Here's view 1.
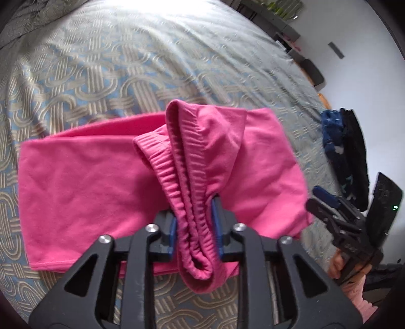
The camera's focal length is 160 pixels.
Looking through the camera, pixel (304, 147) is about 0.287 metres away.
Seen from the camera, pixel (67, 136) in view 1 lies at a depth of 0.119 metres.
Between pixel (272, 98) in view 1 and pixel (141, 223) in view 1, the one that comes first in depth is pixel (141, 223) in view 1.
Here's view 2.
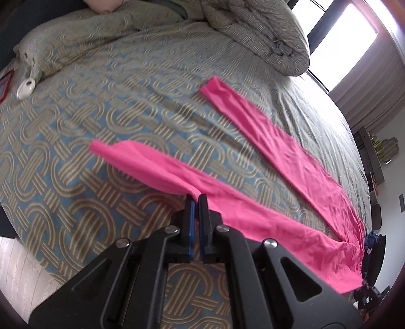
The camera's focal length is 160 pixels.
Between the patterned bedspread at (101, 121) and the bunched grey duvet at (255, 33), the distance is 0.799 metres.
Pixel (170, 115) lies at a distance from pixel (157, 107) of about 0.028 metres.
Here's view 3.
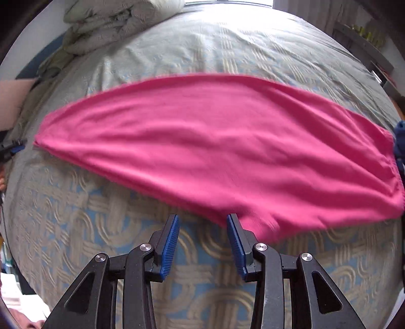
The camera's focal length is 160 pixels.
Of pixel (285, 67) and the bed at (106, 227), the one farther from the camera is pixel (285, 67).
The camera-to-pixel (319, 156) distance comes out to 0.122 metres.
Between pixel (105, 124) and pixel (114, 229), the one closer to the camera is pixel (114, 229).
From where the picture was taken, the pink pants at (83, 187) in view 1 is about 0.114 metres away.
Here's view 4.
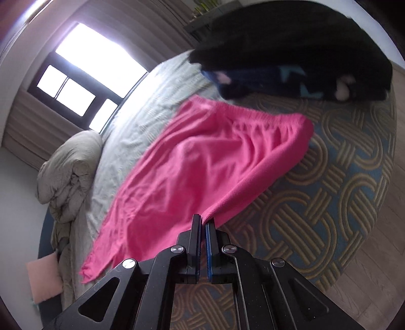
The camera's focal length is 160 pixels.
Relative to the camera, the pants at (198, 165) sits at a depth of 0.215 metres.
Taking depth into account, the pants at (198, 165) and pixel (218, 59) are 0.158 metres apart.
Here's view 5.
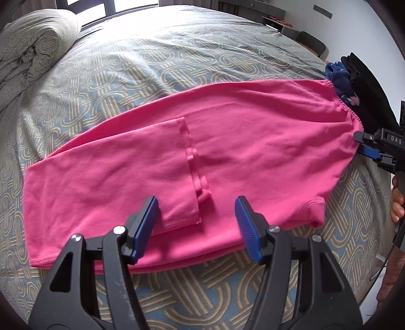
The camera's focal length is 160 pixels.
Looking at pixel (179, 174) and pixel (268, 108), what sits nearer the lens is pixel (179, 174).
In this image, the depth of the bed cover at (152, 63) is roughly 0.242 metres.
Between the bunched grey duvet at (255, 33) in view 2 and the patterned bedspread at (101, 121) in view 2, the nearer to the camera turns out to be the patterned bedspread.
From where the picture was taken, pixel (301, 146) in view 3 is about 0.129 metres away.
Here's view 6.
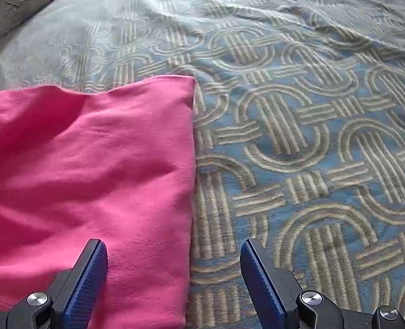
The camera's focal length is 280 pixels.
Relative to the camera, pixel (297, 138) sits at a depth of 0.186 metres.
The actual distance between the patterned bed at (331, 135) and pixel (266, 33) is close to 0.149 metres.
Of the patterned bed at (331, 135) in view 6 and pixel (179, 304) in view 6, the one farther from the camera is the patterned bed at (331, 135) in view 6.
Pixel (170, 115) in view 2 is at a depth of 0.247 metres.
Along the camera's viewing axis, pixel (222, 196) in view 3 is 0.124 metres out.
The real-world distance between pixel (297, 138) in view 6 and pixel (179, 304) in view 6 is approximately 0.131 metres.
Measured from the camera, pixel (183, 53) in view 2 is 0.373 metres away.
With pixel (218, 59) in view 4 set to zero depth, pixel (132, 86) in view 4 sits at 1.853 metres.
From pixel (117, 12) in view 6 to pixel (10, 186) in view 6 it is 0.345 metres.
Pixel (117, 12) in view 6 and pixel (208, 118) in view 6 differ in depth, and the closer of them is pixel (208, 118) in view 6.
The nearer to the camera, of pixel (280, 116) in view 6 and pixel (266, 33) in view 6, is pixel (280, 116) in view 6.
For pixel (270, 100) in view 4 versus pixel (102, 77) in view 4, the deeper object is pixel (102, 77) in view 4.
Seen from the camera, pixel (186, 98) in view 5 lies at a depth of 0.180 metres.
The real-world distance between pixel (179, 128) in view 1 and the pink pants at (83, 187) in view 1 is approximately 0.102 metres.
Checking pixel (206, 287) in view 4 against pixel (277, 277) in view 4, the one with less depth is pixel (277, 277) in view 4.
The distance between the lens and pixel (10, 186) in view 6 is 0.168 metres.
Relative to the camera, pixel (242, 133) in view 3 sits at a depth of 0.144 metres.
